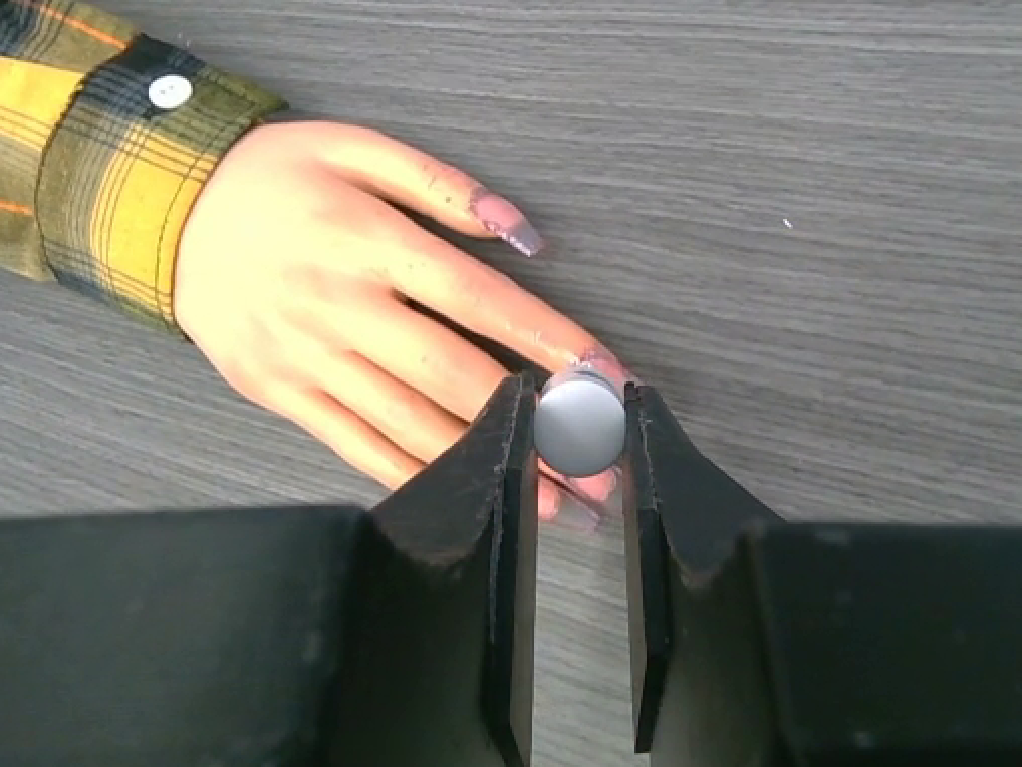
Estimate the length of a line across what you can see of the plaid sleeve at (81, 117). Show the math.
Physical size ≈ 9.1 cm
Endpoints: (13, 270), (125, 22)
Size in the image = √((125 - 13)² + (270 - 22)²) = 272 px
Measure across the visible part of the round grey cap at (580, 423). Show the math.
Physical size ≈ 1.8 cm
Endpoints: (580, 368), (580, 476)
Size in the image = 476 - 368 = 108 px
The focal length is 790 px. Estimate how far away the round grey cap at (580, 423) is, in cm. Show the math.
Distance = focal length × physical size / size in the image = 790 × 1.8 / 108 = 13.2 cm
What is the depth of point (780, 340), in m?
0.199
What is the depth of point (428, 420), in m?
0.204
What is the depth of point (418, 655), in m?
0.044
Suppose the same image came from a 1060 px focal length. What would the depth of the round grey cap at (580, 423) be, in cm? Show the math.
Distance = focal length × physical size / size in the image = 1060 × 1.8 / 108 = 17.7 cm
